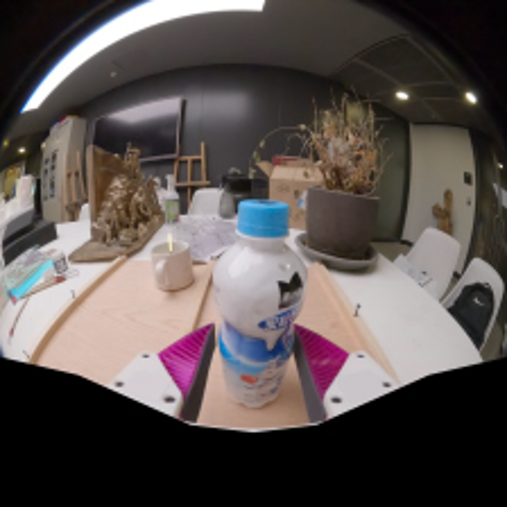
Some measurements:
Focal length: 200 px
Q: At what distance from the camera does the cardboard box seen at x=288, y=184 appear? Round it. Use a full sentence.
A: Relative to the camera, the cardboard box seen at x=288, y=184 sits at a depth of 0.79m.
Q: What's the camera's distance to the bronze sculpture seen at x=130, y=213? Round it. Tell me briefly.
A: The depth of the bronze sculpture seen at x=130, y=213 is 0.63m.
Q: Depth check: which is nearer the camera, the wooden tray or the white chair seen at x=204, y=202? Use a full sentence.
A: In this photo, of the wooden tray and the white chair seen at x=204, y=202, the one closer to the camera is the wooden tray.
